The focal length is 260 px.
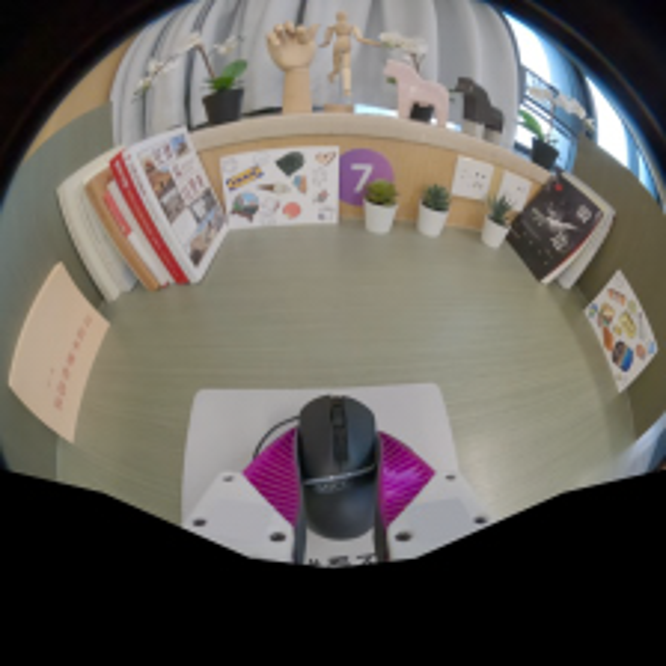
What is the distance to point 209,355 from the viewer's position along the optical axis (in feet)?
0.894

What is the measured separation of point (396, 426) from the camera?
8.93 inches

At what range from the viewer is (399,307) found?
1.055 feet

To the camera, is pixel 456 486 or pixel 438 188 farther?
pixel 438 188

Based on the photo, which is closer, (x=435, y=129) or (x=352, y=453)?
(x=352, y=453)

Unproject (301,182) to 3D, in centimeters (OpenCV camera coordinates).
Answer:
(-5.5, -25.7, 39.3)

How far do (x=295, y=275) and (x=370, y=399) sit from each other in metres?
0.204

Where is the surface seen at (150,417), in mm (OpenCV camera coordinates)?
(-200, 93, 219)

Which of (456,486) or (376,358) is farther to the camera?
(376,358)

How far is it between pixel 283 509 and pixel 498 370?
0.941 ft

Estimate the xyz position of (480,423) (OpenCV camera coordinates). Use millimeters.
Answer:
(151, 94, 226)

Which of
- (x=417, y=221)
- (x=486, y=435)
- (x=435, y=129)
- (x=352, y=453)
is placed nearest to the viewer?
(x=352, y=453)

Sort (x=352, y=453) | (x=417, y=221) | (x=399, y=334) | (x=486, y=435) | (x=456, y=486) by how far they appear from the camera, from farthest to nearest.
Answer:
(x=417, y=221) > (x=399, y=334) > (x=486, y=435) > (x=352, y=453) > (x=456, y=486)

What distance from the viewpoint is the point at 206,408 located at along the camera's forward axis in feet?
0.760

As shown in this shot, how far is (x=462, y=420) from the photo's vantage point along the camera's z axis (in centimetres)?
22.9

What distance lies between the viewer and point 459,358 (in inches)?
10.86

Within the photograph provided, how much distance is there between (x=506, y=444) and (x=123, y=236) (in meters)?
0.545

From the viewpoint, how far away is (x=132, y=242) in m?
0.267

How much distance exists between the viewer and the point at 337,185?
1.313 feet

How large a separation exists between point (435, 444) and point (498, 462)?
77 millimetres

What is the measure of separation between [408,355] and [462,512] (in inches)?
8.63

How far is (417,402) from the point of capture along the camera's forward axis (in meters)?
0.242

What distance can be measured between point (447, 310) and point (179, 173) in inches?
17.25
